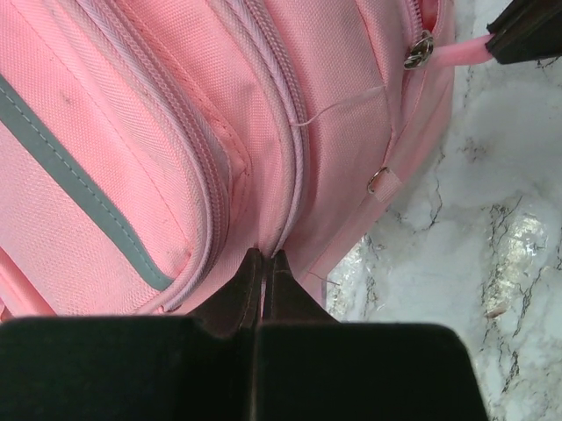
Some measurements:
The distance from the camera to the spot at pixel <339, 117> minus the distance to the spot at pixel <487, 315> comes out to -10.1 centimetres.
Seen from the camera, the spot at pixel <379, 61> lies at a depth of 12.6 centimetres.
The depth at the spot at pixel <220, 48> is 10.9 centimetres.
